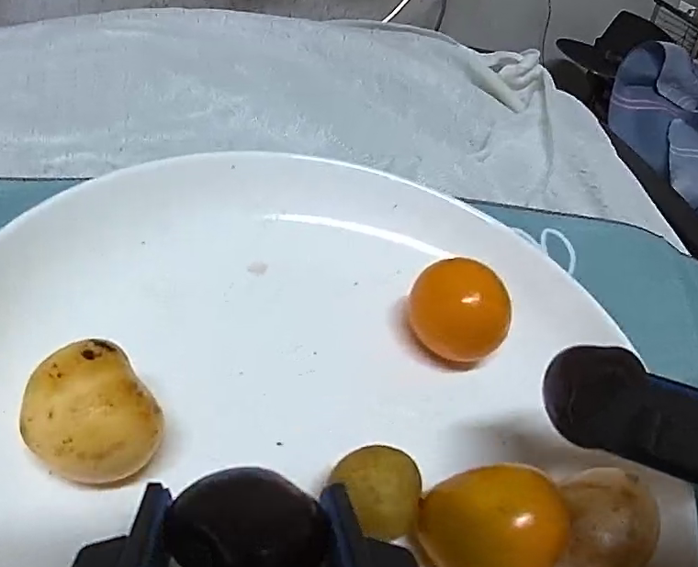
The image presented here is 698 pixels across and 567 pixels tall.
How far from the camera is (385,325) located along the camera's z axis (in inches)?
8.63

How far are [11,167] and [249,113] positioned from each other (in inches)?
5.62

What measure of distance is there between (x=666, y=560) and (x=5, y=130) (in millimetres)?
371

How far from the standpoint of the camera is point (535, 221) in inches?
11.26

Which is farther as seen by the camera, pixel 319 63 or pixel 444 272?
pixel 319 63

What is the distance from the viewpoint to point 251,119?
1.060 feet

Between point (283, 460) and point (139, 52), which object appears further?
point (139, 52)

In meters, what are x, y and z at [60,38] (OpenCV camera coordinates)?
(-0.208, -0.196, 0.361)

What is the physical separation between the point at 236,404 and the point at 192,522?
0.257ft

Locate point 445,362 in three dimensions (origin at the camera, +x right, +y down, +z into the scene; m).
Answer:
(0.037, 0.029, 0.213)

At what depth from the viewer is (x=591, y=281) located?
0.262 m

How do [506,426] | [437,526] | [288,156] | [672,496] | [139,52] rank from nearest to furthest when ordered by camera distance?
[437,526], [672,496], [506,426], [288,156], [139,52]

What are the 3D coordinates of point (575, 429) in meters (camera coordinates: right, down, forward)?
(0.058, 0.034, 0.130)

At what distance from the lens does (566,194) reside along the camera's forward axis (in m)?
0.325

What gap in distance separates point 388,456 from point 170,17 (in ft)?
1.299

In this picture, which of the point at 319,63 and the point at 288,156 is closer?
the point at 288,156

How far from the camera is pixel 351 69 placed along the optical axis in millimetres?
404

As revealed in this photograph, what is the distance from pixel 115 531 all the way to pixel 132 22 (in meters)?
0.393

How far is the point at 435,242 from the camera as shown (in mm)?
244

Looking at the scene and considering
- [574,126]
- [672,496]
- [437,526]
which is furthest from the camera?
[574,126]

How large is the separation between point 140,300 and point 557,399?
142 mm

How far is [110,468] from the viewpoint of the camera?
0.422ft

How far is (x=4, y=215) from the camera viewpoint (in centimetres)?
21.5
